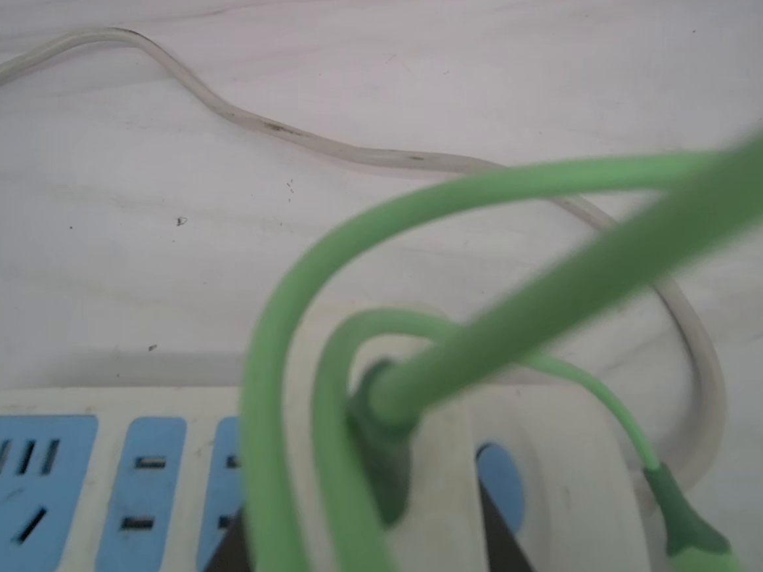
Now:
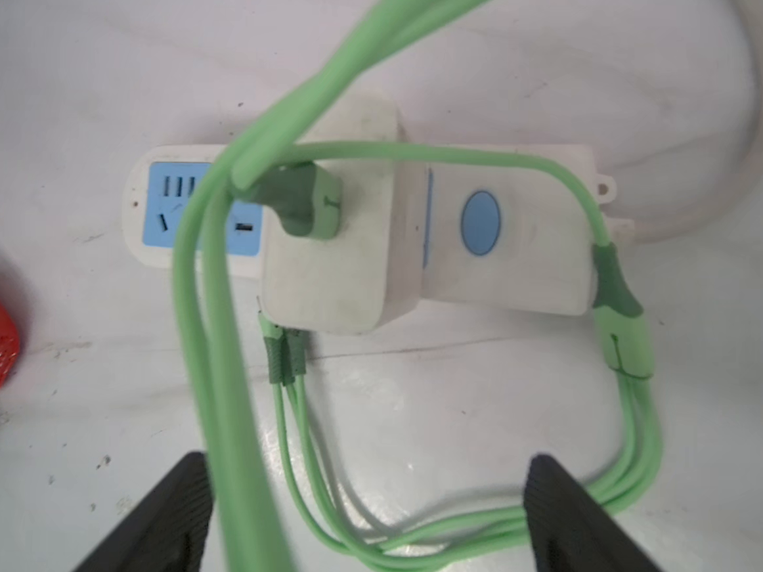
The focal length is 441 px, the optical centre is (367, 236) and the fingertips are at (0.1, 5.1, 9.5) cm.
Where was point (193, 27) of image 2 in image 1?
[77, 256]
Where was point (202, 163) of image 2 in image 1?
[82, 417]
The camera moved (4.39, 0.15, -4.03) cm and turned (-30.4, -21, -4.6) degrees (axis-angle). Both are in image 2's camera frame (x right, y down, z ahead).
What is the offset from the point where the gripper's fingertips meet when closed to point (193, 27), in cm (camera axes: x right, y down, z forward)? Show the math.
Match in image 1: (77, 256)
Lens distortion: small
With the camera's turn undone = (77, 256) rotated by (30.4, 21, 4.6) degrees = (260, 1)
Disparity in x = 260 - 193 = 67 px
Pixels from centre = 260 - 367 = -107 px
Depth = (focal length × move right - pixels from centre × move ahead) / disparity = (441 × 4.39 - (-107) × (-4.03)) / 67 = (1935.99 - 431.21) / 67 = 1504.78 / 67 = 22.5 cm
Right of the camera ≈ -8.9 cm
Down from the camera ≈ -9.9 cm
Offset = (right, down, depth) - fingertips = (-8.9, -9.9, 22.5) - (0.1, 5.1, 9.5) = (-9.0, -15.0, 13.0) cm
If I closed now, would that point be between the fingertips? no
